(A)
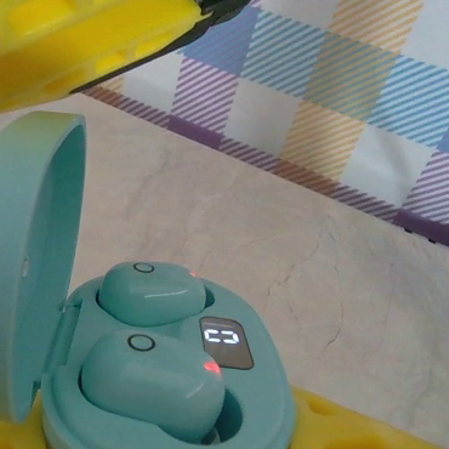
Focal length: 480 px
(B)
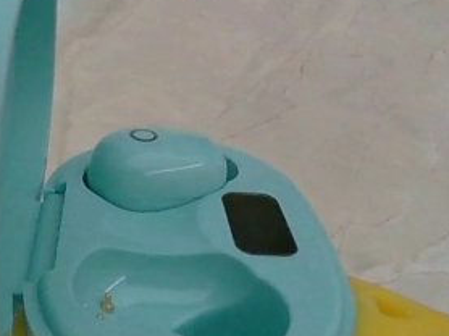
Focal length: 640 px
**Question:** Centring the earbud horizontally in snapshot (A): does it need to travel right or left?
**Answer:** Right.

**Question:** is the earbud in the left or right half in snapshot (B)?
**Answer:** Left.

